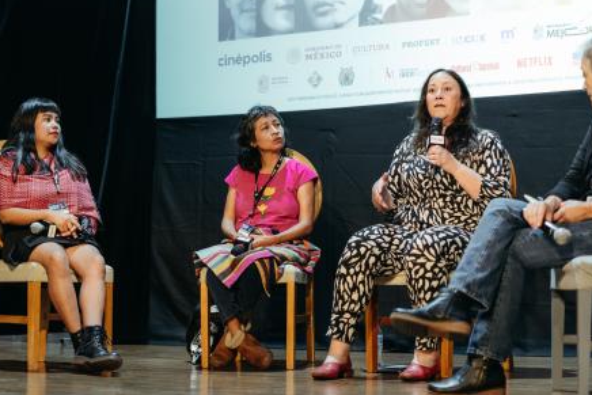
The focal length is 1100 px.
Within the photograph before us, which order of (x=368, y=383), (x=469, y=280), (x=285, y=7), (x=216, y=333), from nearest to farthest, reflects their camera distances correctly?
1. (x=469, y=280)
2. (x=368, y=383)
3. (x=216, y=333)
4. (x=285, y=7)

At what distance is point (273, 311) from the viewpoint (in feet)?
16.8

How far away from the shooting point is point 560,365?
9.75 feet

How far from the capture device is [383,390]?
10.2ft

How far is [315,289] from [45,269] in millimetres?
1465

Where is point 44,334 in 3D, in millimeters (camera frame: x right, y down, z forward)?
(-898, 489, 3975)

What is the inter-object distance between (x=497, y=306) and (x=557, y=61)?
1.76 meters

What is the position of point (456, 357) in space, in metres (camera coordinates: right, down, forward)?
(0.66, 0.66, 4.54)

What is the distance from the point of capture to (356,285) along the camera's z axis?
3.56 meters

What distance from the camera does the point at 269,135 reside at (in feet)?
14.0

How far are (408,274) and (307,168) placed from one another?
3.09 feet

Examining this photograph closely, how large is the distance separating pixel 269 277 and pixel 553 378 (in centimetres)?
124

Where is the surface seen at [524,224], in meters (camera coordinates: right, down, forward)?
(0.61, 0.07, 2.93)

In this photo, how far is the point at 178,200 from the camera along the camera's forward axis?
17.6ft

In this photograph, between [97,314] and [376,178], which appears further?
[376,178]

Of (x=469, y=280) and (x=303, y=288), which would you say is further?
(x=303, y=288)

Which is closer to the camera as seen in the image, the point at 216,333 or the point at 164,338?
the point at 216,333

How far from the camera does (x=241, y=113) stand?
200 inches

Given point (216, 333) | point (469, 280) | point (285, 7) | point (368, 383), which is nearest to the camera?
point (469, 280)

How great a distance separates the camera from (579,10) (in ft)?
13.9

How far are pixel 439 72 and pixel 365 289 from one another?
0.79 m

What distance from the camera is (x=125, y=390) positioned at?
120 inches

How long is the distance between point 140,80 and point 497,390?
3.10 metres
